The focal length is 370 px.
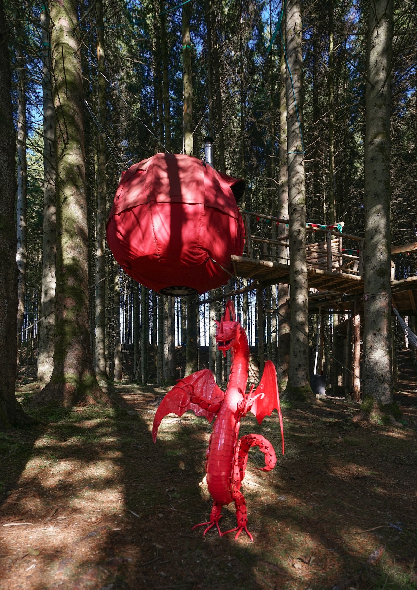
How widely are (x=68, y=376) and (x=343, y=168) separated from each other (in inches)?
699

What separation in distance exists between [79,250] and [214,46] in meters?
12.4

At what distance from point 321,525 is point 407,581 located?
0.74 m

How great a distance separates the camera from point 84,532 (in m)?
2.58

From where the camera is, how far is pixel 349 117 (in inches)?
662

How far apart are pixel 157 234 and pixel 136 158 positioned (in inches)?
585

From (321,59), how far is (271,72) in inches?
168

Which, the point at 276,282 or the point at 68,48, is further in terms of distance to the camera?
the point at 276,282

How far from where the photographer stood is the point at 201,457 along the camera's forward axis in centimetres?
429

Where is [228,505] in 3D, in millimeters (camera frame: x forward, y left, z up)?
(3316, -181, -1907)

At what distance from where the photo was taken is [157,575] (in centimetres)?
222

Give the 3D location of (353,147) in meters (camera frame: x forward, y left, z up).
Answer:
(18.45, -7.34, 7.43)

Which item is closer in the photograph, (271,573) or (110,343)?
(271,573)

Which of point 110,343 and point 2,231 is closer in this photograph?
point 2,231

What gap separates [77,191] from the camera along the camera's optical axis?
6.20 metres

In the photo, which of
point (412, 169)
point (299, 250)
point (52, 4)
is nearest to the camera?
point (52, 4)

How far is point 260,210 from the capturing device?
71.7 feet

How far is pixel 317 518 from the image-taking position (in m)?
3.02

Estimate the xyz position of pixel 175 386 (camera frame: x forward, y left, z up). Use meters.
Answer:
(3.20, 0.29, -0.80)

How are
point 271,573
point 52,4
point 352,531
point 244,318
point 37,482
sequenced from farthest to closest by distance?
point 244,318 > point 52,4 > point 37,482 > point 352,531 > point 271,573

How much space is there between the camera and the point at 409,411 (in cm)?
887

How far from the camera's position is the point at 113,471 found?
12.2 feet

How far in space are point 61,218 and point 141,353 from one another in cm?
1495
